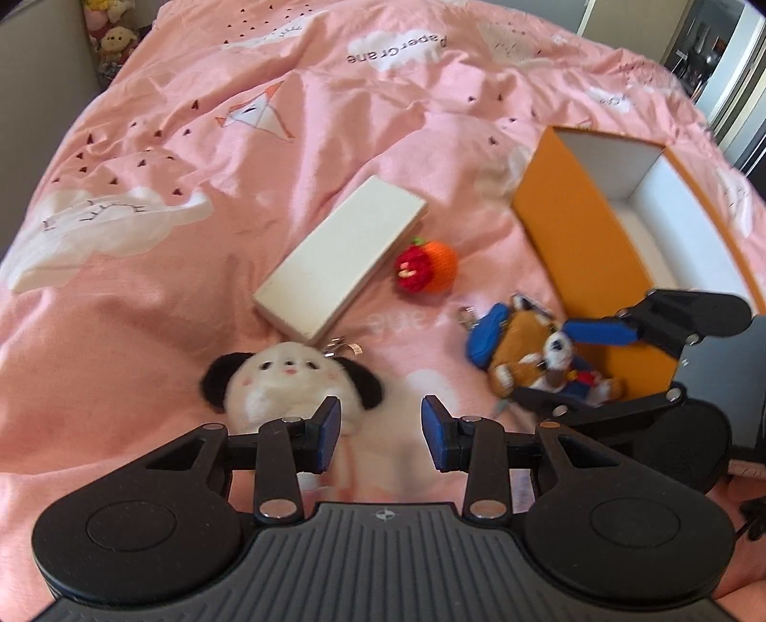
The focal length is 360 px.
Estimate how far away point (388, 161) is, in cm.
33.6
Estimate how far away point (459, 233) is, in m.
0.312
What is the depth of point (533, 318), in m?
0.235
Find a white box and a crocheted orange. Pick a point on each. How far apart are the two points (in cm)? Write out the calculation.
White box: at (343, 261), depth ~ 26.5 cm
Crocheted orange: at (429, 266), depth ~ 26.9 cm
Gap across the image ~ 6.5 cm
Depth gap = 26.9 - 26.5 = 0.4 cm
Straight-line distance = sqrt(gap across the image**2 + depth gap**2) = sqrt(6.5**2 + 0.4**2) = 6.5 cm
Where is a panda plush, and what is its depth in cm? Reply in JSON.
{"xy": [292, 383], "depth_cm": 19.0}
